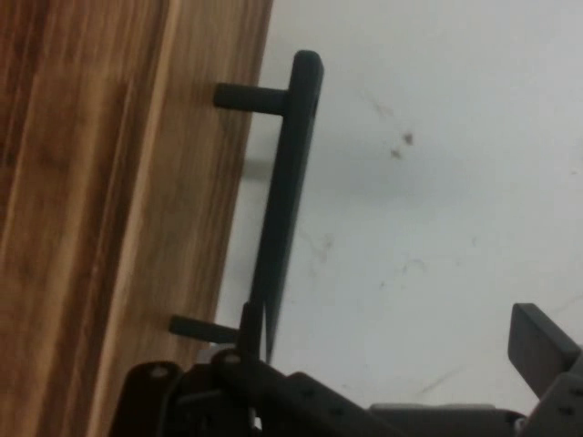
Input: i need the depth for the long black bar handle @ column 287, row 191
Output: Somewhere near 27.9 centimetres.
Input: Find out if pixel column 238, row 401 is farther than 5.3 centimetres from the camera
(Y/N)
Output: Y
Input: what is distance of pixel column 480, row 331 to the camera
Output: About 31.6 centimetres.
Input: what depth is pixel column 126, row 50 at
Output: Close to 23.6 centimetres.
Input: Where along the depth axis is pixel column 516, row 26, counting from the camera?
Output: Looks like 33.1 centimetres.
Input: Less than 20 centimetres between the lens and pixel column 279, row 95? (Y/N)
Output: N
